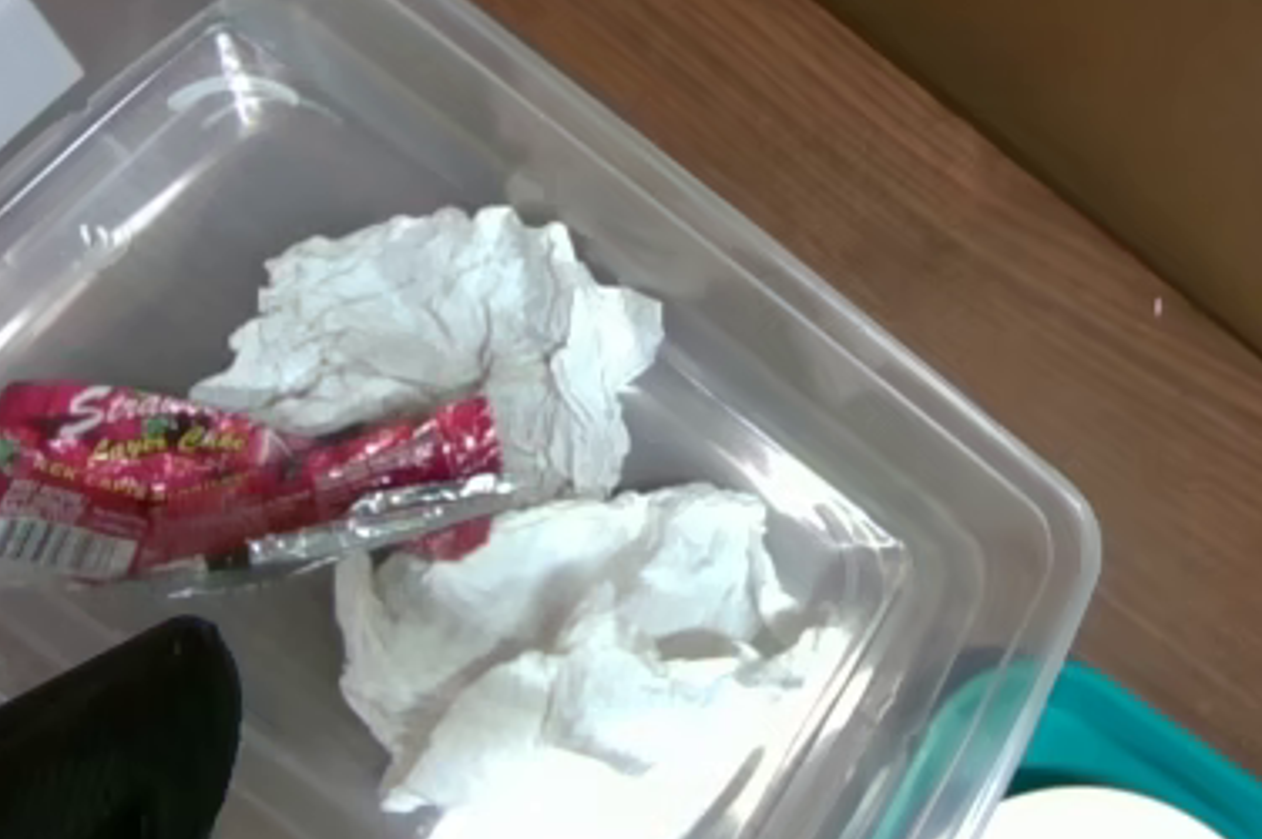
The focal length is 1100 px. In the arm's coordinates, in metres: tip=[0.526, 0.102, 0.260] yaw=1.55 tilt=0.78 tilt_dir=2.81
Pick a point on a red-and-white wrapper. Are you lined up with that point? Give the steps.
Red-and-white wrapper: at (129, 481)
Spot straight below the gripper: (517, 628)
Offset right in the image ≈ -0.105 m
Offset up in the image ≈ 0.037 m
Image right, in the arm's axes = (cos(yaw), sin(yaw)) = (cos(1.55), sin(1.55)) = (0.021, 1.000)
Image up, in the arm's axes = (-sin(yaw), cos(yaw)) = (-1.000, 0.021)
Move = offset right * image right + offset up * image up = -0.105 * (0.021, 1.000) + 0.037 * (-1.000, 0.021) = (-0.039, -0.104) m
Target = tip + move = (0.526, 0.102) + (-0.039, -0.104) = (0.487, -0.002) m
Distance to move = sqrt((-0.039)^2 + (-0.104)^2) = 0.111 m
Lined up (within 0.02 m)? 0.111 >= 0.02, so no
